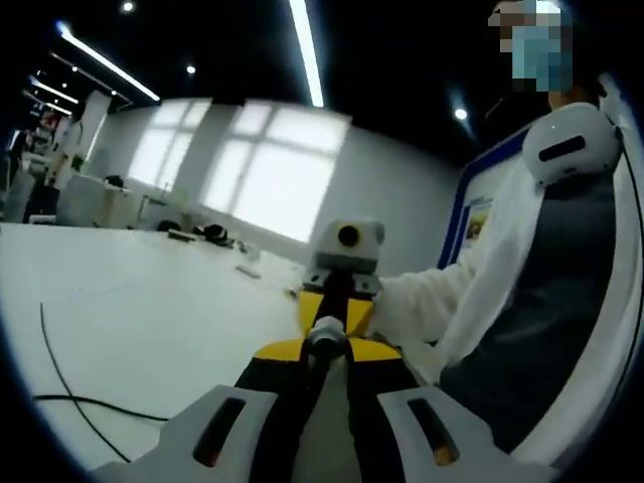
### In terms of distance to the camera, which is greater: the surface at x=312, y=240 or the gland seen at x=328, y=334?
The surface at x=312, y=240.

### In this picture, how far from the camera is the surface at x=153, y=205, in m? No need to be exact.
1.29 m.

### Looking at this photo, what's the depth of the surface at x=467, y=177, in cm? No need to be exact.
214 cm.

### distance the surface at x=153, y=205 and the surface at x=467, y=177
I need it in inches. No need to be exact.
130 in.

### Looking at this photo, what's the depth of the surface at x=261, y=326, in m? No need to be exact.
0.64 m.

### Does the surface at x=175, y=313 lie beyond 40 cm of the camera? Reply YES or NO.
YES.

